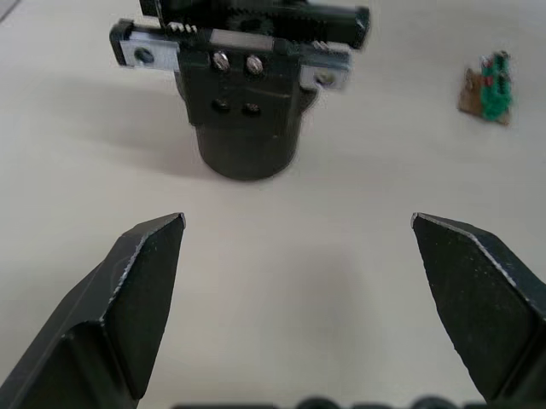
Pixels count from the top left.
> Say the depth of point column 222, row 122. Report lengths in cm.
11.5
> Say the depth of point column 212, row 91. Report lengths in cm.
10.5
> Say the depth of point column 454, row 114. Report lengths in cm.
18.7
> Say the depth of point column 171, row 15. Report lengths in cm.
10.6
